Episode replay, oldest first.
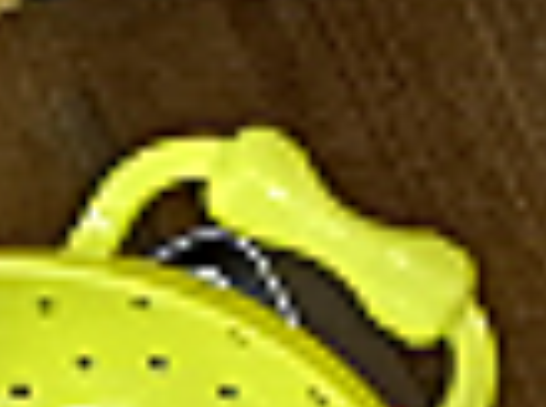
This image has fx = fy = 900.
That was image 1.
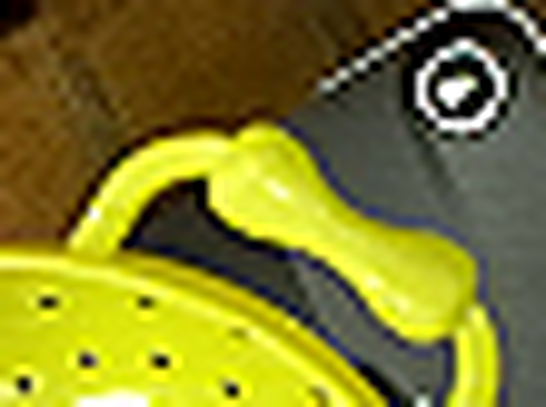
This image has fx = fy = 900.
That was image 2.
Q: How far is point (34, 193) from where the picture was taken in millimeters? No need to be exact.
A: 1145
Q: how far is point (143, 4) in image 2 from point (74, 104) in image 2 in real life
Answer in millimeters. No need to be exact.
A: 153
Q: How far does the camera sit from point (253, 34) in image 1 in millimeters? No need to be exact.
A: 931
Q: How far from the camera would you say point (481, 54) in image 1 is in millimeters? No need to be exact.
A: 856
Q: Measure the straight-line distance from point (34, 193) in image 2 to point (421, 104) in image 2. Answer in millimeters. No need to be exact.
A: 699
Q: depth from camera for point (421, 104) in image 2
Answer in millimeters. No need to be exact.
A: 566
